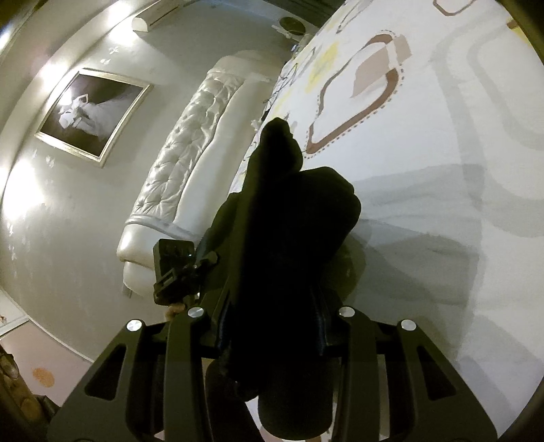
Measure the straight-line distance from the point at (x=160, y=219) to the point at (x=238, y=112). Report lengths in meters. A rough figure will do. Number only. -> 0.9
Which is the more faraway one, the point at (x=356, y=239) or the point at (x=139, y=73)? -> point at (x=139, y=73)
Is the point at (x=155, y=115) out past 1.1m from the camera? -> yes
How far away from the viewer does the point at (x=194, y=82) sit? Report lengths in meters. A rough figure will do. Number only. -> 1.5
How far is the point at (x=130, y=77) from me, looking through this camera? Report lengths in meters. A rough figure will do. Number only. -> 1.3
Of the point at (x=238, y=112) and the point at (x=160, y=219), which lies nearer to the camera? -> point at (x=160, y=219)
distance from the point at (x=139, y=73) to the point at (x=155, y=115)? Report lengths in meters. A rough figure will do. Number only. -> 0.6
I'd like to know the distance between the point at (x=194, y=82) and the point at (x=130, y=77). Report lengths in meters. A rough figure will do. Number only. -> 0.7
